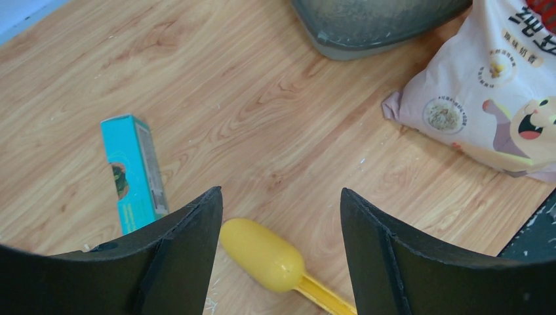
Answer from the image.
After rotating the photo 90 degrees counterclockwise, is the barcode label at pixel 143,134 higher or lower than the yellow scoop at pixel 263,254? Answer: Lower.
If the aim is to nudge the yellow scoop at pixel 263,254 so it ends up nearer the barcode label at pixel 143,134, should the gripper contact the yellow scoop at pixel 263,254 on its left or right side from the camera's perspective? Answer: Right.
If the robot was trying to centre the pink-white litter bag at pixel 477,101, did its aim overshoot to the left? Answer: Yes.
